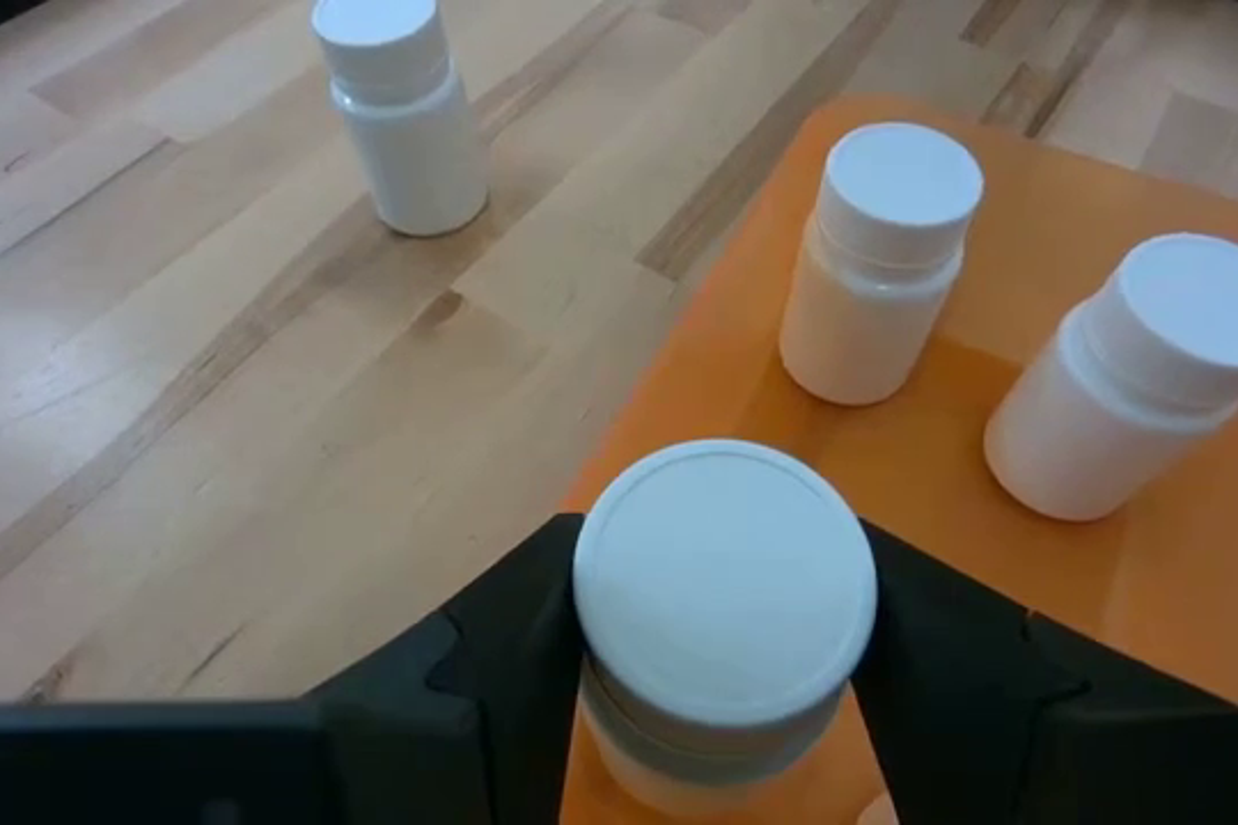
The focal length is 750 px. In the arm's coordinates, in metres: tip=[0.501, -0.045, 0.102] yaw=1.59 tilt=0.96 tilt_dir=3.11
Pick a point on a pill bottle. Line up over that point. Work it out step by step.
Pill bottle: pixel (723, 601)
Where the gripper would land: (712, 549)
Error right in the picture ≈ -0.002 m
Error up in the picture ≈ -0.015 m
Picture right, in the arm's axes = (cos(yaw), sin(yaw)) = (cos(1.59), sin(1.59)) = (-0.019, 1.000)
Picture up, in the arm's axes = (-sin(yaw), cos(yaw)) = (-1.000, -0.019)
Move = error right × picture right + error up × picture up = -0.002 × (-0.019, 1.000) + (-0.015) × (-1.000, -0.019) = (0.015, -0.002) m
Goal = tip + move = (0.501, -0.045) + (0.015, -0.002) = (0.516, -0.047) m
Distance to move = √(0.015² + (-0.002)²) = 0.015 m
Lined up to begin with (within 0.02 m)? 0.015 < 0.02, so yes
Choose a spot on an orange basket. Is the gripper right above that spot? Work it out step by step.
Orange basket: pixel (693, 393)
Where the gripper would land: (712, 549)
Error right in the picture ≈ 0.011 m (as if seen from straight overhead; perspective puts the point's pixel left of the landing spot)
Error up in the picture ≈ 0.090 m
Picture right, in the arm's axes = (cos(yaw), sin(yaw)) = (cos(1.59), sin(1.59)) = (-0.019, 1.000)
Picture up, in the arm's axes = (-sin(yaw), cos(yaw)) = (-1.000, -0.019)
Move = error right × picture right + error up × picture up = 0.011 × (-0.019, 1.000) + 0.090 × (-1.000, -0.019) = (-0.090, 0.009) m
Goal = tip + move = (0.501, -0.045) + (-0.090, 0.009) = (0.411, -0.036) m
Distance to move = √((-0.090)² + 0.009²) = 0.090 m
Lined up (within 0.02 m)? 0.090 ≥ 0.02, so no
